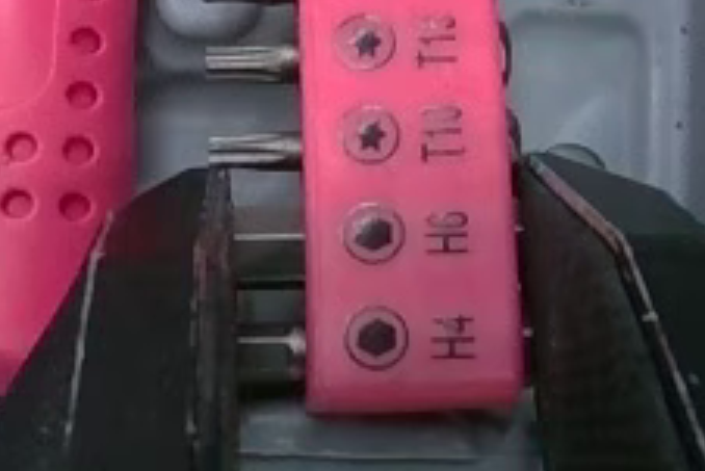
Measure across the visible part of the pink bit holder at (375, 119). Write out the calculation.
Real span ≈ 1.6 cm
Endpoints: (300, 121), (506, 116)
Span in the image = √((506 - 300)² + (121 - 116)²) = 206 px
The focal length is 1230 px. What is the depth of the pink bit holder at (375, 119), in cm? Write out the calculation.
Depth = focal length · real span / span in the image = 1230 · 1.6 / 206 = 9.6 cm
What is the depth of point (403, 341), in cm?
9.2
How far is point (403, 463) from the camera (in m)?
0.10
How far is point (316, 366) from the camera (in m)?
0.09
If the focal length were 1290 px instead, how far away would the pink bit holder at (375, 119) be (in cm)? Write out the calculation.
Depth = focal length · real span / span in the image = 1290 · 1.6 / 206 = 10.0 cm
